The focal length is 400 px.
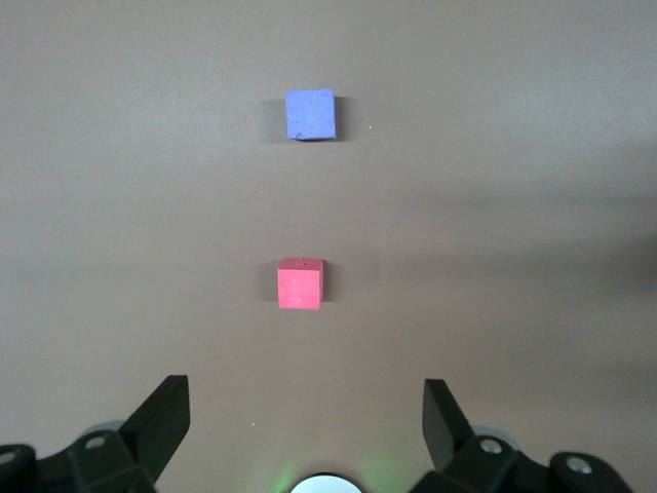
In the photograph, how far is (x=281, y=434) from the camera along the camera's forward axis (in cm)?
69.9

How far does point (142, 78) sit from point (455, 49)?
441 millimetres

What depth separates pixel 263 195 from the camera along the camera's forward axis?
0.598 metres

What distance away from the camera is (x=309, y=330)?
64.7 centimetres

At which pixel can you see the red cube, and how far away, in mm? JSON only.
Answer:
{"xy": [301, 283], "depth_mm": 568}

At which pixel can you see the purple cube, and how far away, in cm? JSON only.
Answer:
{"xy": [310, 113], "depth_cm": 51.1}

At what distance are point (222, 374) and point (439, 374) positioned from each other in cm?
36.5

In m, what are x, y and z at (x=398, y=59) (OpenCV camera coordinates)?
(0.092, -0.263, 0.542)

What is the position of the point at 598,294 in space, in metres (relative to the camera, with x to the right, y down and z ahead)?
(0.413, 0.067, 0.609)

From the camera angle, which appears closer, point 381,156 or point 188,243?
point 381,156

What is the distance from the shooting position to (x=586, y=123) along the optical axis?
550 millimetres

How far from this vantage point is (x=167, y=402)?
0.131m

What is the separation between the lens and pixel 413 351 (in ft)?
2.124

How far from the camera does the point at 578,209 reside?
0.579 meters

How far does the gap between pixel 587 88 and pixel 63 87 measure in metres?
0.742

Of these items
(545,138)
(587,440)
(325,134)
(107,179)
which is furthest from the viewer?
(587,440)

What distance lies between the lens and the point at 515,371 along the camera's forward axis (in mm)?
647

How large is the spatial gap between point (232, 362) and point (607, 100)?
685 millimetres

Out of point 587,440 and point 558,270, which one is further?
point 587,440
